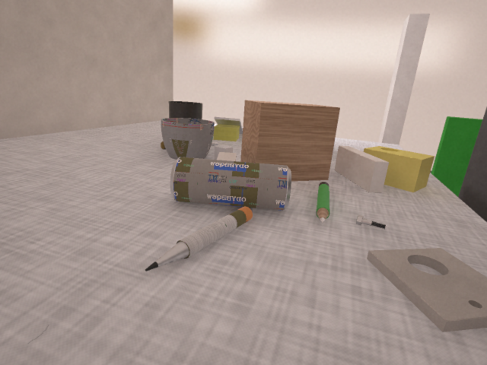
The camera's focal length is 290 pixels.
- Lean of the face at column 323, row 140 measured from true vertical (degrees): 0
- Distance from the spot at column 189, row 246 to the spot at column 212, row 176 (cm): 11
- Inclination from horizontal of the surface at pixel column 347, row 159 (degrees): 90
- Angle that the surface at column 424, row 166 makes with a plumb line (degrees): 1
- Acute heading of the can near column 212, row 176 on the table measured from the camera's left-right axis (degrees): 3
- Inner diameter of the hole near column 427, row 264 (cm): 3
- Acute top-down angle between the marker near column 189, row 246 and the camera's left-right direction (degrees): 57
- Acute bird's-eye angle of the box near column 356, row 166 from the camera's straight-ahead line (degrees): 8
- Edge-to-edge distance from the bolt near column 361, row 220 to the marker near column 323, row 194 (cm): 3
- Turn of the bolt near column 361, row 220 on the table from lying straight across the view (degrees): 31
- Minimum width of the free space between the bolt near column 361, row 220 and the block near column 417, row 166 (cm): 18
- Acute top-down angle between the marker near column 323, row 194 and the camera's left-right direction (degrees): 74
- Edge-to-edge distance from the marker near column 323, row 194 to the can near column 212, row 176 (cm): 3
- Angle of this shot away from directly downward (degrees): 72
